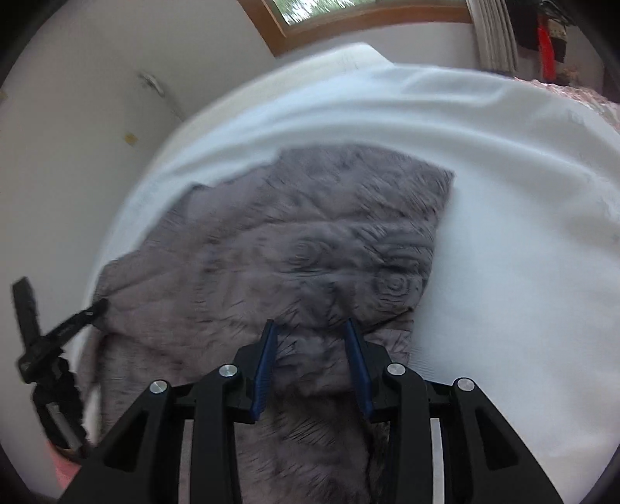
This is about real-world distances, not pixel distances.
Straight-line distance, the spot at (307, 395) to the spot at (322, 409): 10 millimetres.
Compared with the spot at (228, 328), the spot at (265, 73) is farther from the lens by 1117 millimetres.
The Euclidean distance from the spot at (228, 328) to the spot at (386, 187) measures 135 millimetres.
